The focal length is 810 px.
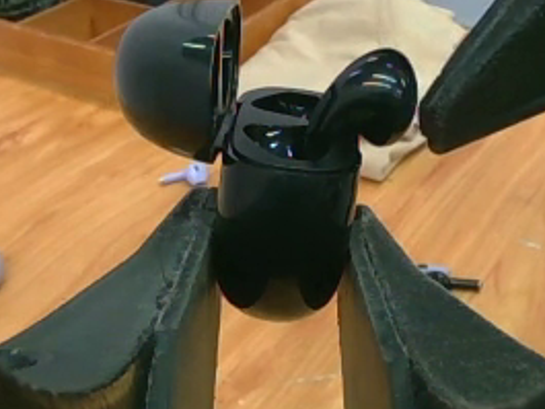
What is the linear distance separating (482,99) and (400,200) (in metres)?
0.40

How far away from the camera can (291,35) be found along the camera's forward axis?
0.67m

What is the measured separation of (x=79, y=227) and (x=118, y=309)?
43.3cm

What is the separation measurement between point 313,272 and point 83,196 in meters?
0.44

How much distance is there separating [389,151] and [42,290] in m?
0.24

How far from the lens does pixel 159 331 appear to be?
0.287 feet

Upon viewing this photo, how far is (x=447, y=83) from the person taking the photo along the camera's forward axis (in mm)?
124

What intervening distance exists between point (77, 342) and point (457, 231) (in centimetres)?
42.8

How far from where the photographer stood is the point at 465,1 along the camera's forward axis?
0.82 meters

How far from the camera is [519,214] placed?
0.50 metres

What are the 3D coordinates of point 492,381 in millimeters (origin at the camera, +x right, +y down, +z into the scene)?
(19, 15, 71)

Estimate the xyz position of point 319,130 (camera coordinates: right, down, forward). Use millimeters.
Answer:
(7, -11, 119)

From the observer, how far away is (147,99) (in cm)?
11.3

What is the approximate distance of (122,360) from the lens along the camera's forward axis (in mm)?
77

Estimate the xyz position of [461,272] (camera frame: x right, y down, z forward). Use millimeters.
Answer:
(107, 37, 459)

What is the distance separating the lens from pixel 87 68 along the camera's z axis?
0.64m

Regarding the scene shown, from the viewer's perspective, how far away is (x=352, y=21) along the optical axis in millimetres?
648

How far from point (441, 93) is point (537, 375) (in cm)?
6.2
